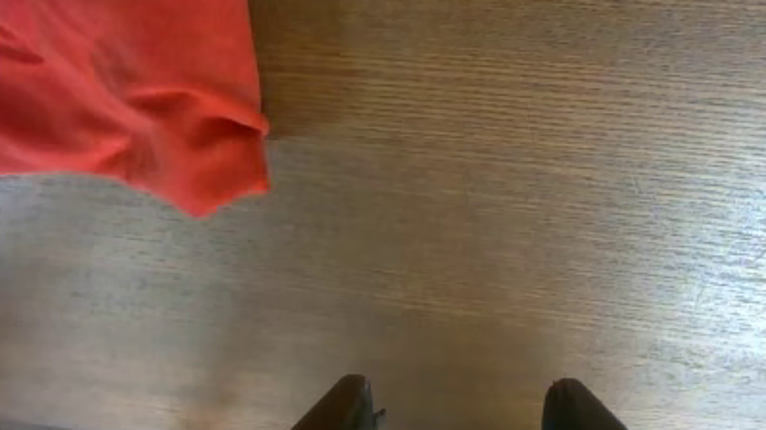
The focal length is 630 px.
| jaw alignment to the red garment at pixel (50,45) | 153 millimeters to the left / 22 millimeters up |
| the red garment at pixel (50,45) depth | 230 millimeters |
